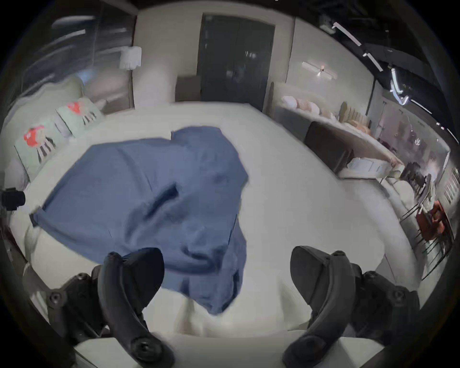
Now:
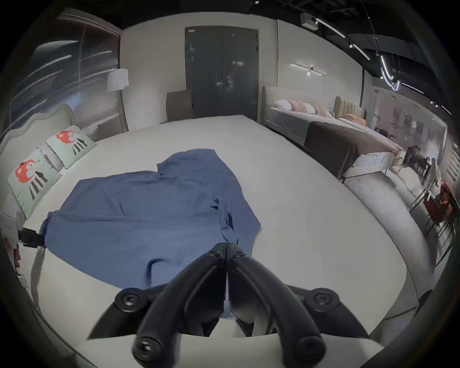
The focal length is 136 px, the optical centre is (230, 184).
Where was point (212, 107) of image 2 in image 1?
[220, 95]
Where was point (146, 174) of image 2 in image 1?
[160, 140]
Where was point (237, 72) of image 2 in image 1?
[248, 64]
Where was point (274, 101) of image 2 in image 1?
[281, 97]
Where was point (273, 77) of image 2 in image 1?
[283, 73]
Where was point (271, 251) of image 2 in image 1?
[258, 193]
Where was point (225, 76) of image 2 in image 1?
[236, 67]
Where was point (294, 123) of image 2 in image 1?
[297, 120]
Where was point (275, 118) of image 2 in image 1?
[279, 113]
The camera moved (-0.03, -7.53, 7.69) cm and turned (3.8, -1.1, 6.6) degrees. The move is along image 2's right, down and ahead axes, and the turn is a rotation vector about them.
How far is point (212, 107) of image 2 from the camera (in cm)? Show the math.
In image 1: (220, 95)
Lens distortion: too large to triangulate
Depth ≈ 247.2 cm
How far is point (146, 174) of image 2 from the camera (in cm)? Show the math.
In image 1: (160, 140)
Lens distortion: too large to triangulate
Depth ≈ 36.0 cm
